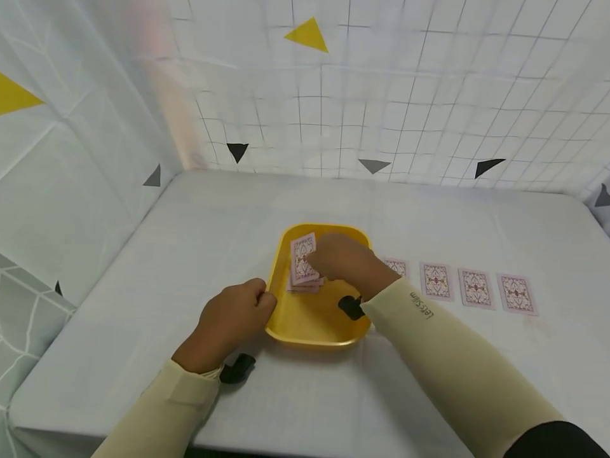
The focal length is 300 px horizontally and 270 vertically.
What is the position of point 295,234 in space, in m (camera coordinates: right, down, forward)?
(-0.017, 0.011, 0.549)

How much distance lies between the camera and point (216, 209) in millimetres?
704

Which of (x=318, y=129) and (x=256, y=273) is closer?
(x=256, y=273)

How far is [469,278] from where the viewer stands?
0.540 m

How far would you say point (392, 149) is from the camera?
0.672 metres

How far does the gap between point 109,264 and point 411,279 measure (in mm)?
561

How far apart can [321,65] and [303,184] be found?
299mm

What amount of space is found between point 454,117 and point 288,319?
1.757ft

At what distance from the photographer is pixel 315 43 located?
1.690 ft

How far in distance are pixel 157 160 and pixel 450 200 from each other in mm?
679

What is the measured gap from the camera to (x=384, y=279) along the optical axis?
35.0 cm

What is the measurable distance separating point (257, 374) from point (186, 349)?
12.0 centimetres

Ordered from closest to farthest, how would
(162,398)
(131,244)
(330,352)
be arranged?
(162,398)
(330,352)
(131,244)

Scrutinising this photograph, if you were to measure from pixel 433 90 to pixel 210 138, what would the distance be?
49.2cm

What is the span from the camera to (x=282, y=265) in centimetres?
55.1

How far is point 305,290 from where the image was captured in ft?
1.745

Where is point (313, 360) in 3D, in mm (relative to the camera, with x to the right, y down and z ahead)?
(14, 218, 452)

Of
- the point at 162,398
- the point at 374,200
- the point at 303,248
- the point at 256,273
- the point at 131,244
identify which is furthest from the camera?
the point at 374,200

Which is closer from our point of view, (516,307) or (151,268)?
(516,307)

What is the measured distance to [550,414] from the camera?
24.5 centimetres

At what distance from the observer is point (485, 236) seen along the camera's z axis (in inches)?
24.35

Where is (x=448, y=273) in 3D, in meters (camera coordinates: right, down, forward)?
(0.272, 0.094, 0.550)

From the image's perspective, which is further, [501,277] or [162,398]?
[501,277]
